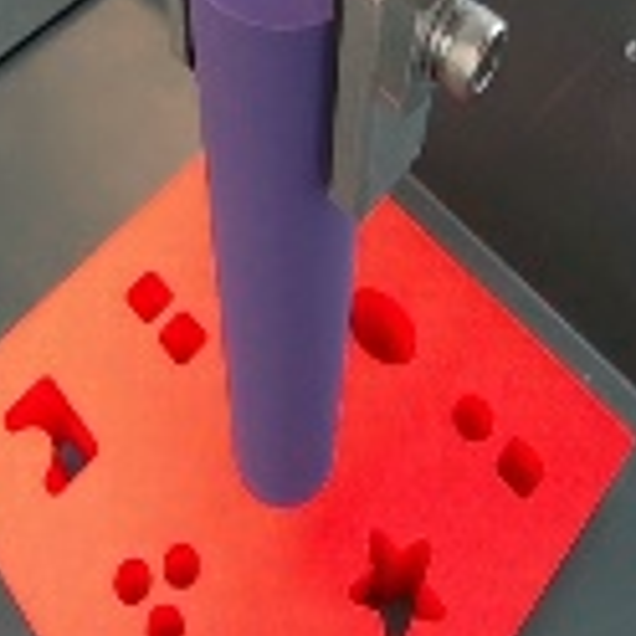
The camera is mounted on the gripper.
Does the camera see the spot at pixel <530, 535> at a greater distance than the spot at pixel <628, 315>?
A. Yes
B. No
B.
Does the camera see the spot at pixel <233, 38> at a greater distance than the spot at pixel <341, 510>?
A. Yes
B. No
B.
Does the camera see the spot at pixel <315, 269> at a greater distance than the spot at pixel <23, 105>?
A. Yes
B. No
B.
